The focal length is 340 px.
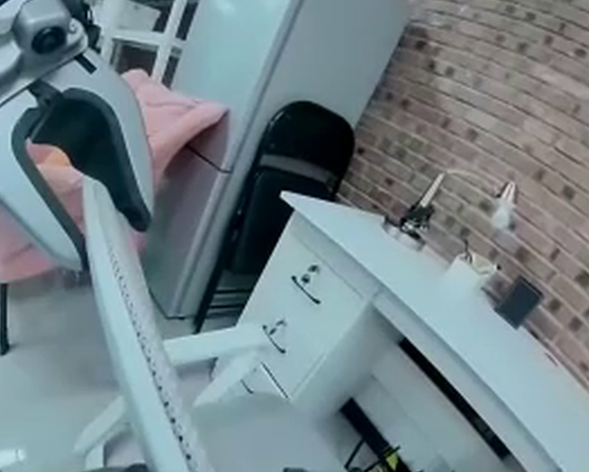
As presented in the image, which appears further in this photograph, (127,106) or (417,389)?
(417,389)

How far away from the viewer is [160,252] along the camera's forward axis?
4.250 feet

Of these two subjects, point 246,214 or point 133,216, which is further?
point 246,214

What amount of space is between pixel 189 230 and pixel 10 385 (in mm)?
798

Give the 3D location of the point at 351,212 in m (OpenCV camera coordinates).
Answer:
(0.184, -0.077, 1.114)

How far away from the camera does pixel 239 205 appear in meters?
1.17

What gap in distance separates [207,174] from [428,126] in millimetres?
821

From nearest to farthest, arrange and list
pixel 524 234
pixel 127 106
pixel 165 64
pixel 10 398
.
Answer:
pixel 127 106
pixel 10 398
pixel 524 234
pixel 165 64

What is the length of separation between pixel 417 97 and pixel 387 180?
13.29 inches

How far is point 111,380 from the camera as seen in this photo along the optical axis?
3.071 ft

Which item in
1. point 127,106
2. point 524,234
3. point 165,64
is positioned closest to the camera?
point 127,106

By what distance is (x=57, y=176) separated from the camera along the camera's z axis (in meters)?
0.75

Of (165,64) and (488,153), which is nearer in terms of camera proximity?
(488,153)

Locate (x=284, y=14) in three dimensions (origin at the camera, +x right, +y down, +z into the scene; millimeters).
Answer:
(-7, -628, 916)

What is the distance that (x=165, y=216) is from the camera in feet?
4.14

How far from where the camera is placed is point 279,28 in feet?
3.05

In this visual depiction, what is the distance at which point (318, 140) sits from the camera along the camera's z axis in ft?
4.02

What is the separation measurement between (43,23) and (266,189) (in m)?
1.04

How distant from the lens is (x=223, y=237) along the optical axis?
4.020ft

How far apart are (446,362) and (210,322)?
99.9 cm

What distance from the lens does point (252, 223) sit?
3.853 feet

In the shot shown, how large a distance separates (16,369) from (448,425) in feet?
4.67

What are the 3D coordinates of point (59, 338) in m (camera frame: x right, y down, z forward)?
(-0.816, 0.337, 0.959)
